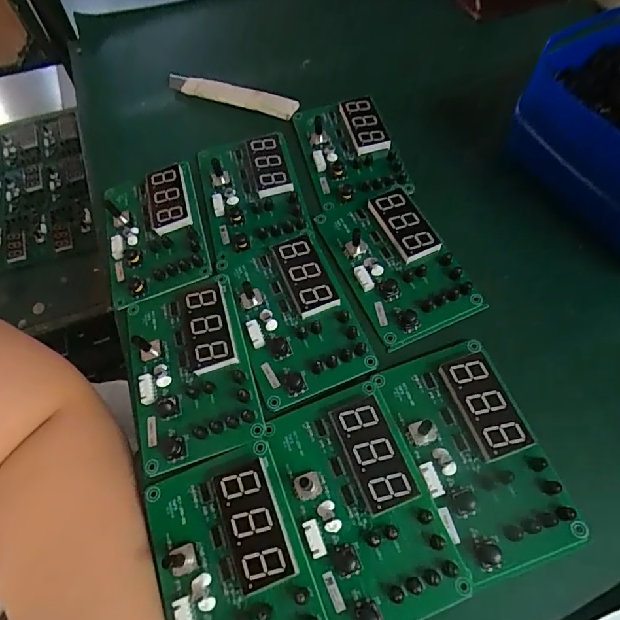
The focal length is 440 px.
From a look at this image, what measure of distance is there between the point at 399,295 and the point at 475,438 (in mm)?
105

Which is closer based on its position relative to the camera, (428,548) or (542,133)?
(428,548)

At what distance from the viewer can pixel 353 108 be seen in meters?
0.388

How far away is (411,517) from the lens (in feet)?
0.778

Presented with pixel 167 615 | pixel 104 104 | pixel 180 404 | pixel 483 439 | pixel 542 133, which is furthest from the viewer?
pixel 104 104

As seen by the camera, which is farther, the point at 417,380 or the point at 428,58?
the point at 428,58

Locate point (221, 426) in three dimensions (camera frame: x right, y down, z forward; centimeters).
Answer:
(-5.3, 7.0, 26.3)

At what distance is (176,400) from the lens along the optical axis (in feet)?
0.904

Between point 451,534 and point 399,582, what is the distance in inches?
1.45

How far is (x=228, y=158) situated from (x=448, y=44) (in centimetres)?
28.9

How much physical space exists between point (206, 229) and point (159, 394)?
0.427 feet

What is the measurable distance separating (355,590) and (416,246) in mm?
216

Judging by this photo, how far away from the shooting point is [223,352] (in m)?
0.278

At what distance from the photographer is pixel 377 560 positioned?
229mm

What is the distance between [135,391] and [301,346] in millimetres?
110

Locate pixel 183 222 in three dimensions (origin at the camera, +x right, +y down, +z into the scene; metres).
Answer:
(-0.096, -0.067, 0.331)

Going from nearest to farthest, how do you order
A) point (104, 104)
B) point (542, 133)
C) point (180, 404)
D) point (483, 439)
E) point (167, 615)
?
point (167, 615) < point (483, 439) < point (180, 404) < point (542, 133) < point (104, 104)

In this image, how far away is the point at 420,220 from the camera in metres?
0.322

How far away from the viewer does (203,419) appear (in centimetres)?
26.7

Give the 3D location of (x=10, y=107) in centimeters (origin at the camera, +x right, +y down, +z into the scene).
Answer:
(-148.4, -100.2, 216.8)

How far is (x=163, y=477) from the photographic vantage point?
0.255 m

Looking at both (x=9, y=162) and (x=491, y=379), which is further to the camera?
(x=9, y=162)

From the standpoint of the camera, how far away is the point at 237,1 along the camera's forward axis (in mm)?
500
